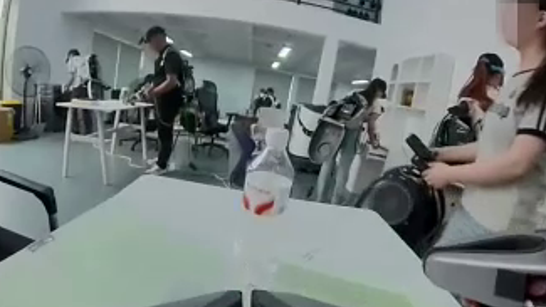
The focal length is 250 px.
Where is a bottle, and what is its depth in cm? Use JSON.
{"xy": [267, 187], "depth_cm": 35.9}
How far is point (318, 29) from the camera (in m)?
4.605
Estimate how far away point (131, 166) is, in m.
3.181
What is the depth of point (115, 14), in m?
4.698
